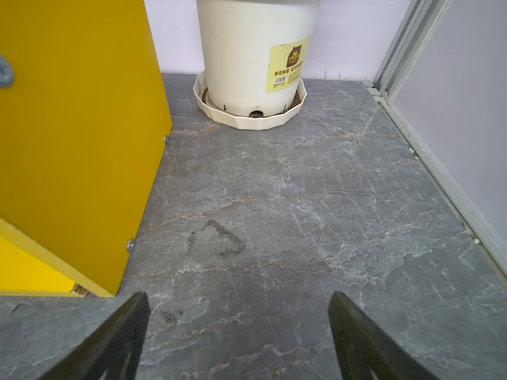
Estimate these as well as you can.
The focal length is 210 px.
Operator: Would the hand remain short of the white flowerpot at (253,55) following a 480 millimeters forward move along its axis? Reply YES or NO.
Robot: NO
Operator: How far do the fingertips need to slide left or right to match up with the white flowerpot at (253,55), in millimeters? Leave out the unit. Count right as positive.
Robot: 20
